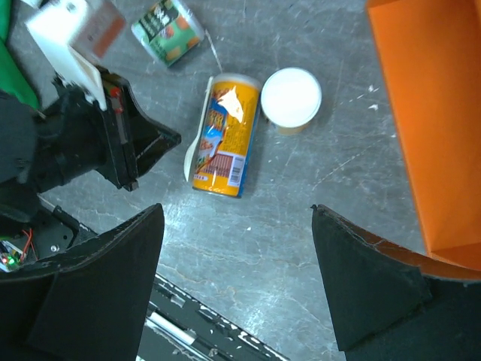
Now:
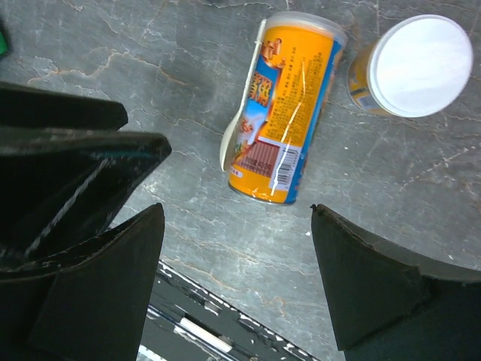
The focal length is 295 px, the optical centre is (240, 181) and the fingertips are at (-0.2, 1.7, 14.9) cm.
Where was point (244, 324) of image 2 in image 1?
[204, 314]
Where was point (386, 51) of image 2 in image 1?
[268, 89]
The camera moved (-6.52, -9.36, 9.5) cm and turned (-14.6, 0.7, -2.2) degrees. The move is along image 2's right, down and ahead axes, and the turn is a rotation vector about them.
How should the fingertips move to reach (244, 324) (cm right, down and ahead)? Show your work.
In image 1: (204, 314)
Lens distortion: small
Without the rotation = (204, 314) rotated by (14.6, -0.7, 2.2) degrees = (200, 230)
Disparity in y = 230 - 324 = -94 px
Pixels from centre = 230 - 181 = 49 px
Depth = (focal length * move down - pixels from centre * move ahead) / disparity = (295 * (-9.36) - 49 * 9.5) / (-94) = (-2761.2 - 465.5) / (-94) = -3226.7 / (-94) = 34.3 cm
Right of the camera = (x - centre x) * depth / focal length = (244 - 240) * 34.3 / 295 = 0.5 cm
Down from the camera = (y - centre y) * depth / focal length = (324 - 181) * 34.3 / 295 = 16.6 cm
From the fingertips = (right, down, depth) - fingertips = (0.5, 16.6, 34.3) - (-0.2, 1.7, 14.9) = (0.7, 14.9, 19.4) cm
If I closed now, would that point be between the fingertips? no
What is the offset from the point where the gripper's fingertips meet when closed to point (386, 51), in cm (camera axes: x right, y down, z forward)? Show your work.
In image 1: (268, 89)
Lens distortion: small
Without the rotation = (268, 89) rotated by (14.6, -0.7, 2.2) degrees = (273, -1)
Disparity in x = 273 - 386 = -113 px
Pixels from centre = 273 - 240 = 33 px
Depth = (focal length * move right - pixels from centre * move ahead) / disparity = (295 * (-6.52) - 33 * 9.5) / (-113) = (-1923.4 - 313.5) / (-113) = -2236.9 / (-113) = 19.8 cm
Right of the camera ≈ 10.0 cm
Down from the camera ≈ -8.8 cm
From the fingertips = (right, down, depth) - fingertips = (10.0, -8.8, 19.8) - (-0.2, 1.7, 14.9) = (10.2, -10.5, 4.9) cm
If I closed now, would that point be between the fingertips? no
